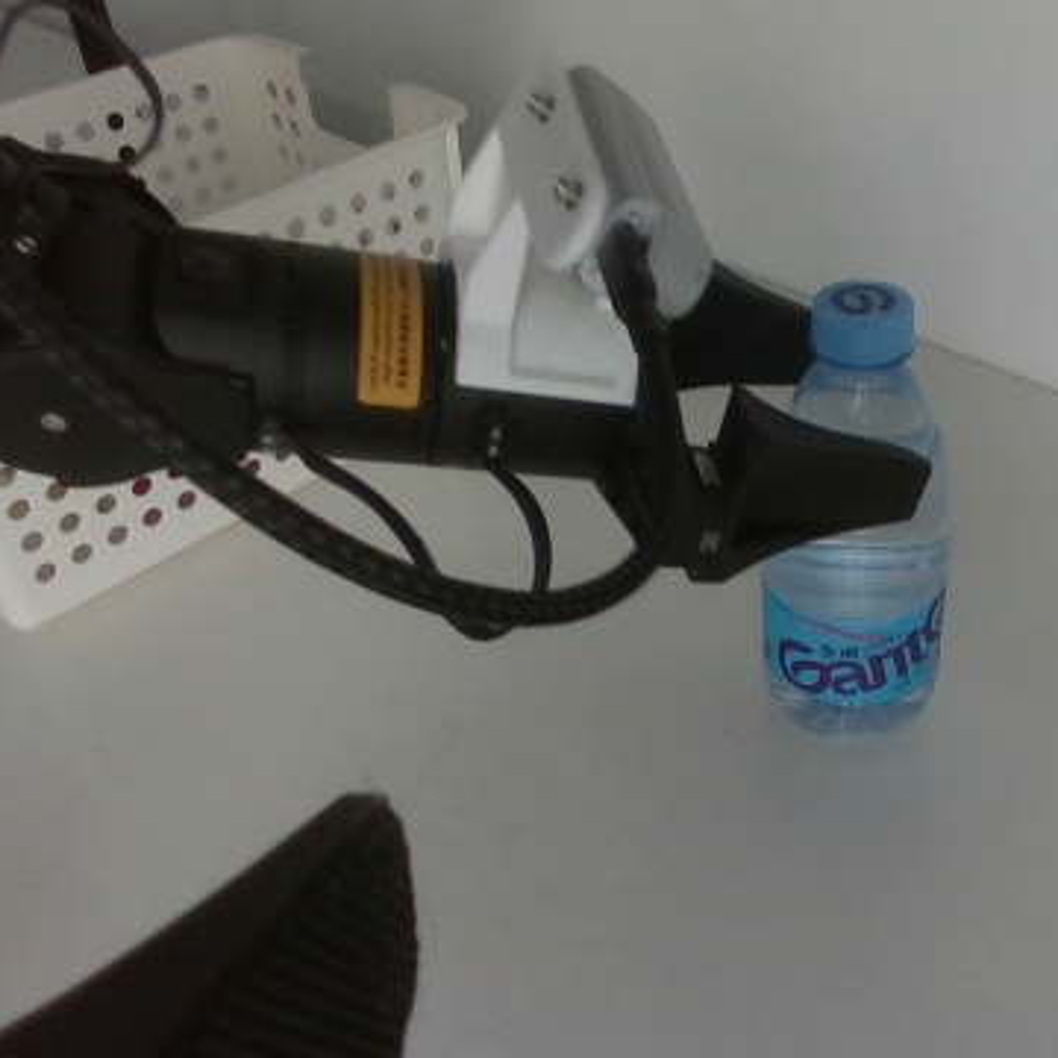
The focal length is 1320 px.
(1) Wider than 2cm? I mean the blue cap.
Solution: yes
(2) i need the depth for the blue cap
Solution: approx. 40.5cm
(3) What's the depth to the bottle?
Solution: approx. 44.5cm
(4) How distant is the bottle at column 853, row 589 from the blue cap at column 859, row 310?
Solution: approx. 9.6cm
